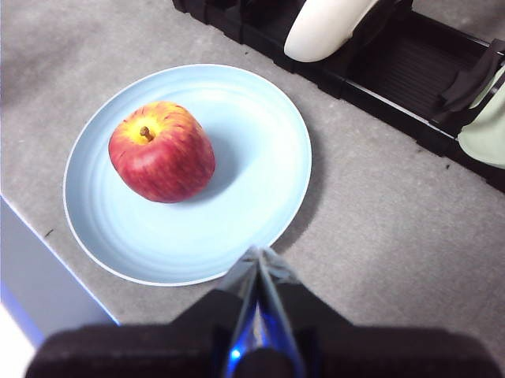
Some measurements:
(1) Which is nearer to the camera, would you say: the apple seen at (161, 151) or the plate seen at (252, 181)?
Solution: I'd say the apple.
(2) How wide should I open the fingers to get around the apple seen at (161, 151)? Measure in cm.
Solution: 6.7 cm wide.
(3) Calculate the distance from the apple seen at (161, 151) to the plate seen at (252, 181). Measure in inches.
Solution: 3.4 in
